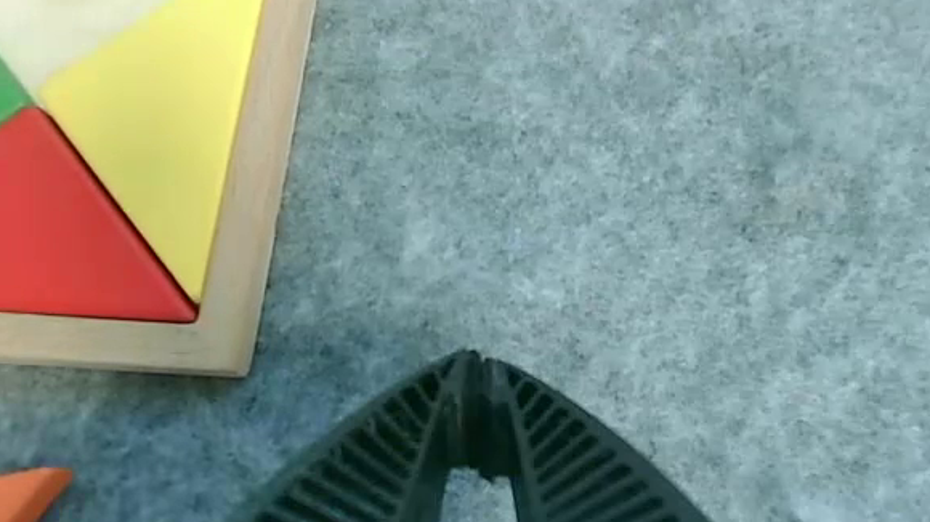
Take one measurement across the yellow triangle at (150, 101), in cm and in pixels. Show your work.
Actual size ≈ 4.5 cm
Edge pixels: (48, 80), (236, 119)
Size in the image = √((236 - 48)² + (119 - 80)²) = 192 px
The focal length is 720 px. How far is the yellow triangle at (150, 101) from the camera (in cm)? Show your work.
Depth = focal length × actual size / size in the image = 720 × 4.5 / 192 = 16.9 cm
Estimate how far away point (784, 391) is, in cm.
15.3
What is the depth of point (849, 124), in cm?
17.3
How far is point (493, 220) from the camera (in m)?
0.166
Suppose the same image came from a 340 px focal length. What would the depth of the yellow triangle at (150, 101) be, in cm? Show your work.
Depth = focal length × actual size / size in the image = 340 × 4.5 / 192 = 8.0 cm
